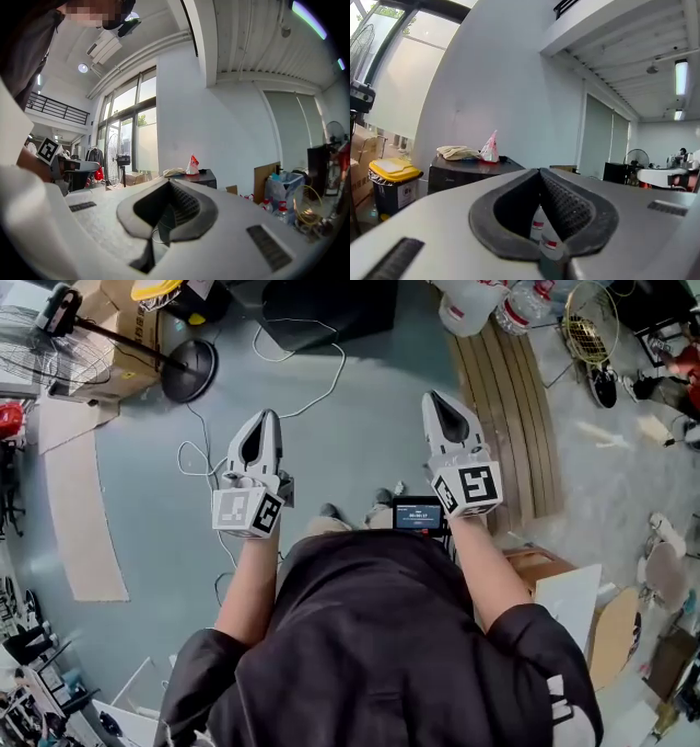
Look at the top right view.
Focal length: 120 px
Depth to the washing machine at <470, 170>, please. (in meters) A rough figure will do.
Around 0.66 m.
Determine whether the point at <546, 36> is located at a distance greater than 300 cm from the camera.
no
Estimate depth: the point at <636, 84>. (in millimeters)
That's 1927 mm.
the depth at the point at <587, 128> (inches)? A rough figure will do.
About 97 in.
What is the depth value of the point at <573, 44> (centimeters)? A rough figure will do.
I'd say 144 cm.
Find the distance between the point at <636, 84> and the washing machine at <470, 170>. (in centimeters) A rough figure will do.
I get 335 cm.
